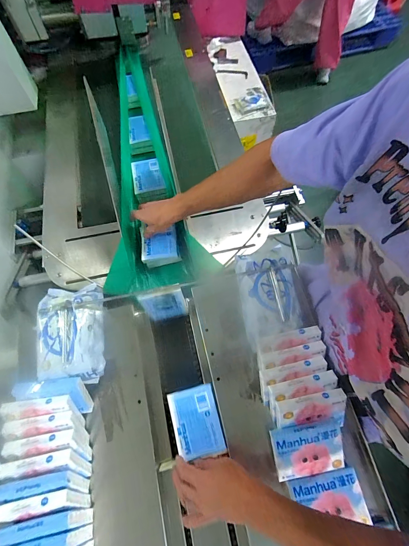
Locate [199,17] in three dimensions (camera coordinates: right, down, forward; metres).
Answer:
(-0.021, -1.148, 1.231)

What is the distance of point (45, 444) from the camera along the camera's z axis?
456 millimetres

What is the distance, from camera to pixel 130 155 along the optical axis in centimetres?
85.4

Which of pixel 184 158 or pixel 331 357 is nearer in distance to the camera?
pixel 331 357

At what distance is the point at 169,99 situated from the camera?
89.7 cm

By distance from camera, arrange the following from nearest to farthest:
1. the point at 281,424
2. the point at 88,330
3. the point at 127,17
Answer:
1. the point at 281,424
2. the point at 88,330
3. the point at 127,17

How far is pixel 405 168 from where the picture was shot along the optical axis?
0.831 ft

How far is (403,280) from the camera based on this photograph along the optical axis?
0.924 ft

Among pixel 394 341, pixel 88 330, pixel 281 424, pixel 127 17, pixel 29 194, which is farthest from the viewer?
pixel 29 194

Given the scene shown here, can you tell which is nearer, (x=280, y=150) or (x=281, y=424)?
(x=280, y=150)

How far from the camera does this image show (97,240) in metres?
0.764

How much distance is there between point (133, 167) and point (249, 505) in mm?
795

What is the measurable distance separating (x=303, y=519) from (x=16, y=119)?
53.55 inches

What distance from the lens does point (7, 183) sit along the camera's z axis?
1.067m

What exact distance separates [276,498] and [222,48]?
161.2 centimetres

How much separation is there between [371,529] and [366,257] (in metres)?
0.331

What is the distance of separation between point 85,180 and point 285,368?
797 mm

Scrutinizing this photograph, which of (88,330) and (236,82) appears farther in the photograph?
(236,82)

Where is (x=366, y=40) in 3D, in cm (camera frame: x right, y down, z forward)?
(118.1, -169.9, 200.1)

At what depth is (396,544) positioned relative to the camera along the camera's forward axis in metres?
0.312

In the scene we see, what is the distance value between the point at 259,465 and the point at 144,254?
0.508 meters

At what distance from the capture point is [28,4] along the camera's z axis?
86.6 centimetres

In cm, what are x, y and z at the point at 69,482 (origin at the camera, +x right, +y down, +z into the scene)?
(-21.7, 33.6, 44.0)
